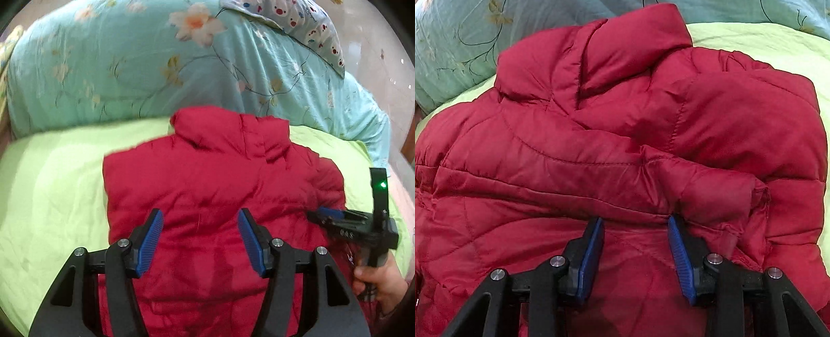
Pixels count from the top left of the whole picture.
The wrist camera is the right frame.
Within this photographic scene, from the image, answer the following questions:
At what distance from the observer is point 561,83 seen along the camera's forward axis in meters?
0.199

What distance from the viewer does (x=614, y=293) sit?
89mm

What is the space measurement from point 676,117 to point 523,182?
0.329 ft

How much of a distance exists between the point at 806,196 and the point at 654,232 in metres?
0.087

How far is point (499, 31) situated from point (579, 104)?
0.858ft

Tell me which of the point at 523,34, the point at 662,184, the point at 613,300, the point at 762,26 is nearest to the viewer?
the point at 613,300

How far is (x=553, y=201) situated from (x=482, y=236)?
5.9cm

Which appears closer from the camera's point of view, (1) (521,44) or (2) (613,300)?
(2) (613,300)

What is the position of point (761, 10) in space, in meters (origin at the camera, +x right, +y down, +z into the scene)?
(0.199, -0.233, 0.184)

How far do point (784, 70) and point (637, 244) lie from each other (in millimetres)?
244

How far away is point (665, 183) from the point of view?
10.5 centimetres

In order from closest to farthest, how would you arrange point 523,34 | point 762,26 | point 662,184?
point 662,184
point 762,26
point 523,34

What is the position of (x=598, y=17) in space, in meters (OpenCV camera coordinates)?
(-0.040, -0.228, 0.252)

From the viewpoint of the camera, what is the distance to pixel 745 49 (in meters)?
0.193

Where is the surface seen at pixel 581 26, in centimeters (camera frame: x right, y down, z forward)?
(-5.8, -19.0, 22.8)

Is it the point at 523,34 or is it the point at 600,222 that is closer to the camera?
the point at 600,222

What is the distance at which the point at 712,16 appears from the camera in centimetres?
21.8

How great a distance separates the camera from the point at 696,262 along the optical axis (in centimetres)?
7.2

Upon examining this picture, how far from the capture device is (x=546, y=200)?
11.9 centimetres

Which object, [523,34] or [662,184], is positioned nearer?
[662,184]

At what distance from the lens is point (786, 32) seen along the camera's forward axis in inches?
7.08

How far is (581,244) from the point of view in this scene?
8.7 centimetres

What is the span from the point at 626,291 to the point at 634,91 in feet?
0.524
